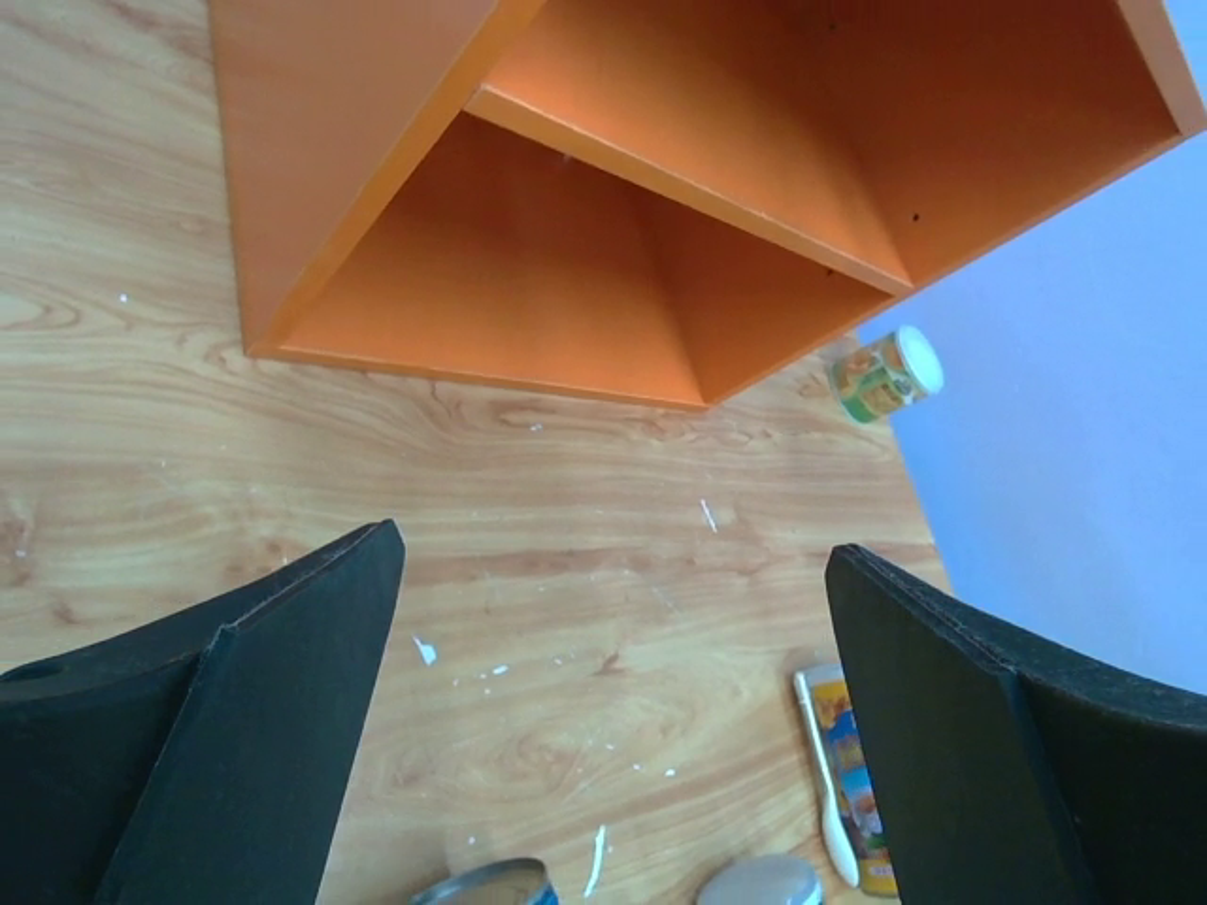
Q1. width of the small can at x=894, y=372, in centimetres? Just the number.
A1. 7.0

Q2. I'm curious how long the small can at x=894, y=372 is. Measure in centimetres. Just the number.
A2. 10.7

